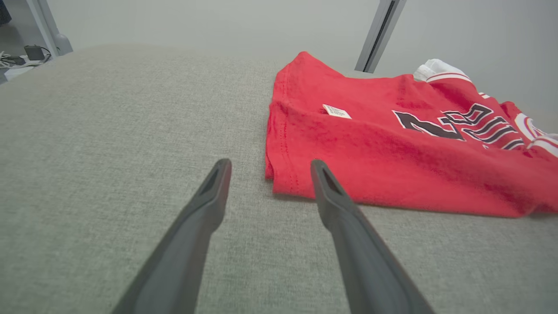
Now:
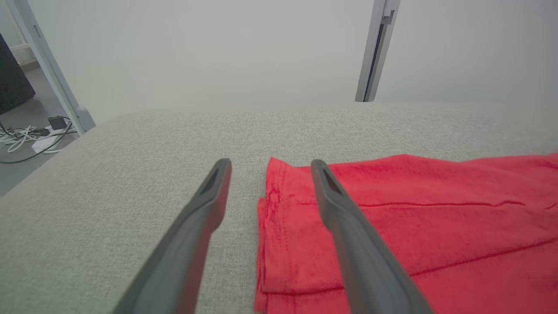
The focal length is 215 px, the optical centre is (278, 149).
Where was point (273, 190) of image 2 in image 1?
moved
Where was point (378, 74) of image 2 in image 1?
[380, 51]
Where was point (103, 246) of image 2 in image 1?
[72, 153]
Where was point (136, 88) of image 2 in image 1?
[124, 23]
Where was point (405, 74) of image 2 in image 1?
[406, 56]
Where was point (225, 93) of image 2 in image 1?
[220, 44]
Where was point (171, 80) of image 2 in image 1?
[163, 20]
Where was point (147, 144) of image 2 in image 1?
[131, 69]
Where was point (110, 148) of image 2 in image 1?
[89, 68]
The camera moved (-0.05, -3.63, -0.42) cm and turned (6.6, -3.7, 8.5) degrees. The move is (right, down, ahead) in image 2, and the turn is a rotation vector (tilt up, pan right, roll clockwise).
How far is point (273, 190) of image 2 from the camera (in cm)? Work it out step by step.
Match in image 1: it moved, so can't triangulate
Depth: about 18.3 cm
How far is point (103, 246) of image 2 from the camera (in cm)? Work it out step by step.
Match in image 1: (72, 153)
Lens distortion: too large to triangulate
Depth: about 17.4 cm
